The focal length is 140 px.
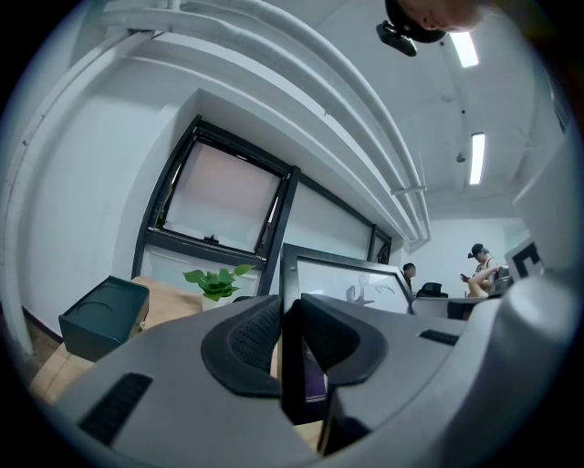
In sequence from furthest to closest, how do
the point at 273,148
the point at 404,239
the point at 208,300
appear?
the point at 404,239, the point at 273,148, the point at 208,300

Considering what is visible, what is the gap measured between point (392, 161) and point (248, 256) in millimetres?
1536

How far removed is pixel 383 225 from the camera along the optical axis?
2061mm

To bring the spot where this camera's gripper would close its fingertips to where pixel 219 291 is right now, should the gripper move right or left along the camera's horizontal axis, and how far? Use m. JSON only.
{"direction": "left", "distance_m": 0.239}

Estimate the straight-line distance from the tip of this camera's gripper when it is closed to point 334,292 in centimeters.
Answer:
4.4

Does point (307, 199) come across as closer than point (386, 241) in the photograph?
Yes

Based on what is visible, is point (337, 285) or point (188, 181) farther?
point (188, 181)

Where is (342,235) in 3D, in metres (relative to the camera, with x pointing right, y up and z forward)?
(0.689, -0.066, 1.737)

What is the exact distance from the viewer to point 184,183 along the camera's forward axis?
33.54 inches

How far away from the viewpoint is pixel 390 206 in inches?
71.31

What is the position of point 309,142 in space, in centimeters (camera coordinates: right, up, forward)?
(15.3, 68.6, 95.8)

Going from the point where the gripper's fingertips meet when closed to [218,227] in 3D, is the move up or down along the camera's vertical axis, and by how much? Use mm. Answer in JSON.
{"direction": "up", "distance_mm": 79}

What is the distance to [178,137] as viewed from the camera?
63.6cm

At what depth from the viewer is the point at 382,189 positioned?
4.963 ft

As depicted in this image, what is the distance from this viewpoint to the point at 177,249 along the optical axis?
0.737 meters

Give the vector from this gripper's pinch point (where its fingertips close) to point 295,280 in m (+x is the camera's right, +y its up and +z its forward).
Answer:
(-0.003, 0.007, 0.014)

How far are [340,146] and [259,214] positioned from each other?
94.7 cm

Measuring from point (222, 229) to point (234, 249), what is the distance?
0.198 metres

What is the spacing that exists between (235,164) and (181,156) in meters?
0.425

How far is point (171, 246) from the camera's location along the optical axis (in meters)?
0.713

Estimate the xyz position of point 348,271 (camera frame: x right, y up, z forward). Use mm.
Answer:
(66, -47, 146)

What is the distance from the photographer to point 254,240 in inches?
47.37

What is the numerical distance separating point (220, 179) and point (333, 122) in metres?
0.985

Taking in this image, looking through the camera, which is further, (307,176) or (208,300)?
(307,176)

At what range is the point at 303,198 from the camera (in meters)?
1.370

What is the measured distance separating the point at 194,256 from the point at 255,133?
0.965 meters

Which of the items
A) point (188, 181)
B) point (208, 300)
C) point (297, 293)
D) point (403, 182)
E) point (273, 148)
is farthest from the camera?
point (403, 182)
